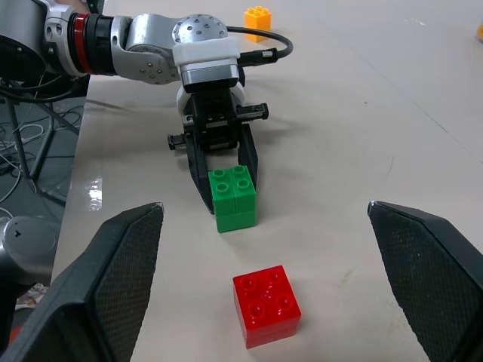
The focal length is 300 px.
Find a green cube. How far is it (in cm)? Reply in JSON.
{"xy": [220, 182], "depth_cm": 21.6}
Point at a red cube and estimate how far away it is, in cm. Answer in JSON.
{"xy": [267, 307], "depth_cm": 16.2}
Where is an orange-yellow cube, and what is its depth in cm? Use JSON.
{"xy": [257, 16], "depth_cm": 43.8}
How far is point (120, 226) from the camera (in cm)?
7.4
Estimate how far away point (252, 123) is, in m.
0.33
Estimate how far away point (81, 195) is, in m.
0.26
